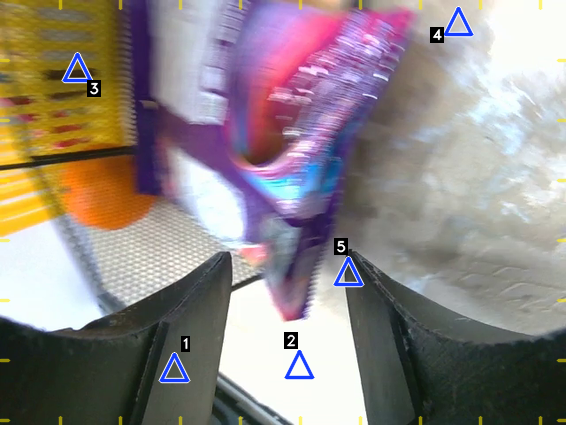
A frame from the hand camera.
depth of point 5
141 mm
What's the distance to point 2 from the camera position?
238 mm
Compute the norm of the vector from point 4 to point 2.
213 mm
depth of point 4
117 mm
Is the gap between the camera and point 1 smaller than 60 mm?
no
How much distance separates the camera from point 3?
278 mm
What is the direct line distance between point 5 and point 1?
81 mm
